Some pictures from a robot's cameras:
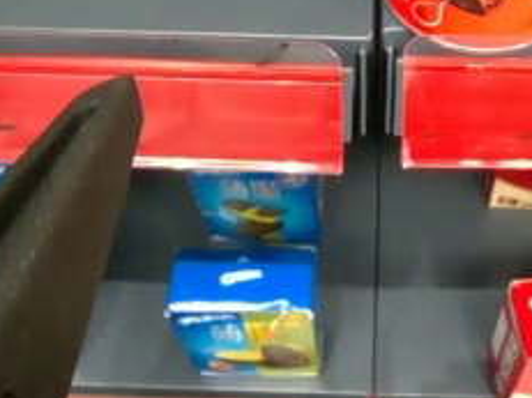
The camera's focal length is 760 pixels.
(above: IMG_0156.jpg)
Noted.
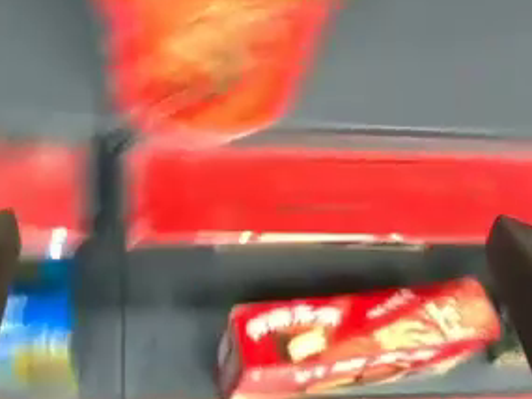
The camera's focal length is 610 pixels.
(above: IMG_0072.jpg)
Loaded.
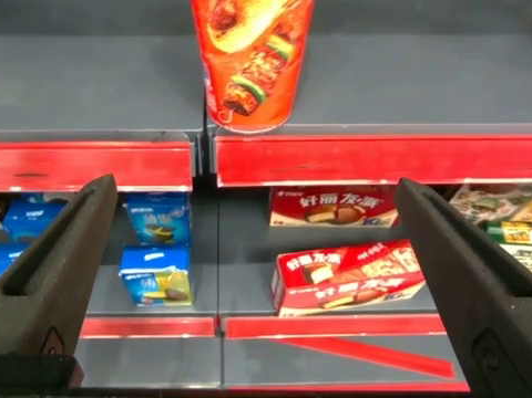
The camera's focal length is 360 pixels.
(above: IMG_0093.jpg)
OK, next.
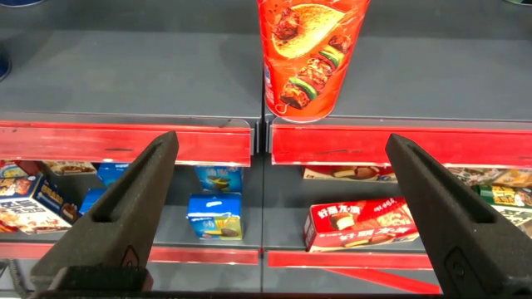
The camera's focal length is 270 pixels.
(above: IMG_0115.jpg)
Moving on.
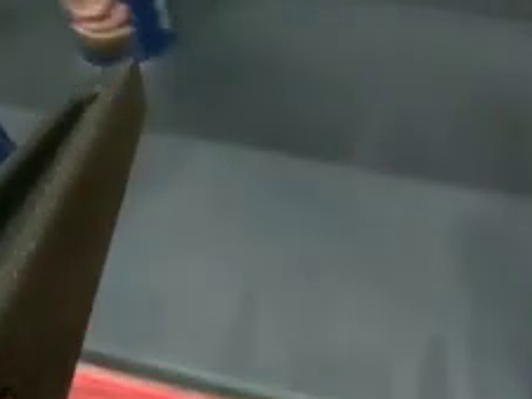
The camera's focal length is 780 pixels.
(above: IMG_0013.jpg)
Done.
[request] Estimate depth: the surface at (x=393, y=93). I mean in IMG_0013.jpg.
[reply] 0.482 m
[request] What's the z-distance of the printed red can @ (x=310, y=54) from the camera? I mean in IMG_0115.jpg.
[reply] 0.195 m
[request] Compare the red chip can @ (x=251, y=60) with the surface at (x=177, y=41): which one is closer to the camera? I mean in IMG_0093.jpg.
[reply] the red chip can @ (x=251, y=60)
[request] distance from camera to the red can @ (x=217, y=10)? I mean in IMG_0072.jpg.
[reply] 0.183 m
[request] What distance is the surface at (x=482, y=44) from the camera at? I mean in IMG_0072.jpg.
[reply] 0.279 m
